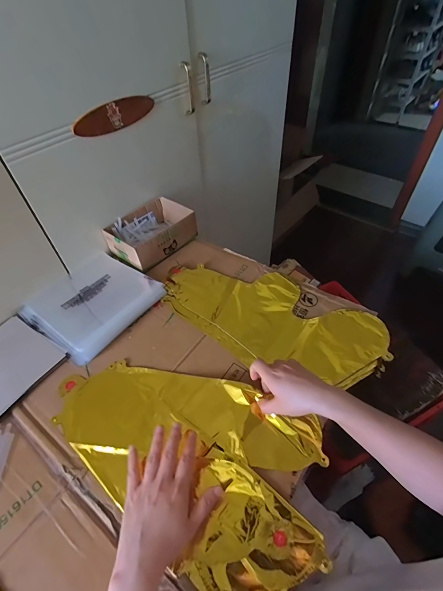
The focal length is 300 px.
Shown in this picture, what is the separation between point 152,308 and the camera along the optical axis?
61.3 centimetres

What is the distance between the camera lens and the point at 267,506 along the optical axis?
1.264 feet

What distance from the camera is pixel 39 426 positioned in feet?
1.53

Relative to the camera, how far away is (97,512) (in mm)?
389

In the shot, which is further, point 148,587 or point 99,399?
point 99,399

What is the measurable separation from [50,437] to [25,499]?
78 mm

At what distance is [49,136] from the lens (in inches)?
24.90

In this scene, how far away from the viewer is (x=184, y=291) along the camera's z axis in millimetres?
639

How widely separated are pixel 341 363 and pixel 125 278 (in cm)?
46.8

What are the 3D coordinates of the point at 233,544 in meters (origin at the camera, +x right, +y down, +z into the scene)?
(0.015, 0.304, 0.365)

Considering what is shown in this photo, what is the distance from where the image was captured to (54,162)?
0.64m

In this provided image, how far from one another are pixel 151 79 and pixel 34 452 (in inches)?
32.52

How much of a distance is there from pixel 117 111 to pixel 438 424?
171.3cm

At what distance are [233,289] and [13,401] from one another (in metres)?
0.43

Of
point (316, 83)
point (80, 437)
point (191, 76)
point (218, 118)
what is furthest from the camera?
point (316, 83)

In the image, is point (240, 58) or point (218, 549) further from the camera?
point (240, 58)

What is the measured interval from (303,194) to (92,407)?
6.165ft

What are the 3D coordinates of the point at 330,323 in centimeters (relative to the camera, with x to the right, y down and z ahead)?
(20.7, 5.4, 57.1)

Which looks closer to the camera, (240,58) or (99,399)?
(99,399)

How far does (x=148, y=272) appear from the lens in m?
0.68

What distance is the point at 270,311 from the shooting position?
1.916 ft

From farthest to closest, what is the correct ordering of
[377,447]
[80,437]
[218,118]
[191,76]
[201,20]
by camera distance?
[218,118] > [201,20] > [191,76] > [80,437] > [377,447]

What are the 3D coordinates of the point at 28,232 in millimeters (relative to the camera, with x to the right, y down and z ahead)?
(-397, -130, 615)
